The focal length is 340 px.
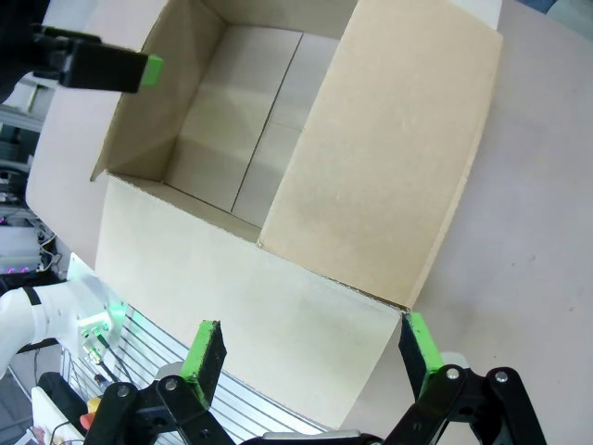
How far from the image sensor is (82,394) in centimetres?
71.7

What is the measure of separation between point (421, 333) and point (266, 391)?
0.706ft

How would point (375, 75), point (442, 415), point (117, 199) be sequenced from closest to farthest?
point (442, 415) < point (375, 75) < point (117, 199)

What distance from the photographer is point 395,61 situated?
0.210 m

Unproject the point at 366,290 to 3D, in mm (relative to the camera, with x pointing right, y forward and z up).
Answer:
(50, 236, -44)

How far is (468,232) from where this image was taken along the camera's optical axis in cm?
31.5

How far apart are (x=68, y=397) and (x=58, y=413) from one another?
1.322 ft

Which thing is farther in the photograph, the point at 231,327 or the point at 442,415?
the point at 231,327

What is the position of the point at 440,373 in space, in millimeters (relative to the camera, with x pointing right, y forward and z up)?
(45, 93, -45)

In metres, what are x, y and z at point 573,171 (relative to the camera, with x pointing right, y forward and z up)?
(0.299, 0.273, 0.064)

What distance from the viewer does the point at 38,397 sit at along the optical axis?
65.1 centimetres

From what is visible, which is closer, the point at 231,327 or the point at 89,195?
the point at 231,327

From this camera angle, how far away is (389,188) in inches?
8.84

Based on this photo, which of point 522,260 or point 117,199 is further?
point 117,199

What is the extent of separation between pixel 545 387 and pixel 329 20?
482 millimetres

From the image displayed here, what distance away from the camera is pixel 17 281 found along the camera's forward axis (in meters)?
1.497

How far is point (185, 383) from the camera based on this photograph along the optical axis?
93 millimetres

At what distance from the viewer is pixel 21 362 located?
7.122 feet

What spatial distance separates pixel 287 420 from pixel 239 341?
32.9 centimetres

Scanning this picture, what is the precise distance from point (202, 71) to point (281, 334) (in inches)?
13.95

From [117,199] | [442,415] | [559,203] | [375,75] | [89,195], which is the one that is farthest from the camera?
[89,195]

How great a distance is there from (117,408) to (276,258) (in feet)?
0.669

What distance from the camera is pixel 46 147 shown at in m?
0.564
